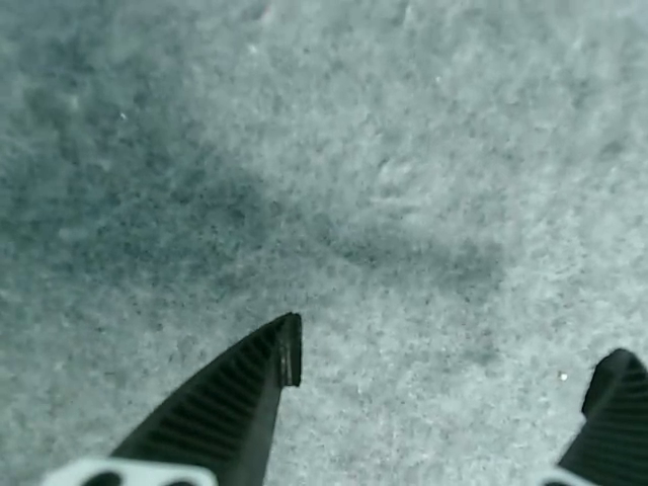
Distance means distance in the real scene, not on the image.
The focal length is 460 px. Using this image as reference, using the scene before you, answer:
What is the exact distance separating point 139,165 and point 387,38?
78mm

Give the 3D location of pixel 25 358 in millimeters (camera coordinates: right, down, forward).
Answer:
(-99, 37, 145)

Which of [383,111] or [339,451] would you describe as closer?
[383,111]

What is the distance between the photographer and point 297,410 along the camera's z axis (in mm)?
148

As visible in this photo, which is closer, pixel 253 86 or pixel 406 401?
pixel 253 86

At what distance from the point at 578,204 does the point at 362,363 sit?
8.0 cm

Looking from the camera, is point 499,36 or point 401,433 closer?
point 499,36

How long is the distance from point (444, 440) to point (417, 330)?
0.040m

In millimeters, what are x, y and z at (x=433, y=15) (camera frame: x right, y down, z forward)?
(27, -62, 125)

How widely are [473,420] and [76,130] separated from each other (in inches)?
5.89

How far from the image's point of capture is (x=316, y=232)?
0.445 feet

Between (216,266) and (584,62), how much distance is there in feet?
0.394

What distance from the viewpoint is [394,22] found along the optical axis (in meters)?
0.125

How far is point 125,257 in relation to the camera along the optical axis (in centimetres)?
13.8

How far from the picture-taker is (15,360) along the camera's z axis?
0.146 meters

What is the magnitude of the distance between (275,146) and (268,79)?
0.059 feet

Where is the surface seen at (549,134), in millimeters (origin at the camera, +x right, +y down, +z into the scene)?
(60, -31, 130)

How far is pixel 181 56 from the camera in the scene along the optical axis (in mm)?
126

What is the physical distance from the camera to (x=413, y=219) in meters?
0.135

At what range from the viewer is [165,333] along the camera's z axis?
0.469 ft

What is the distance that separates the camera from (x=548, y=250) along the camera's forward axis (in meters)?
0.137
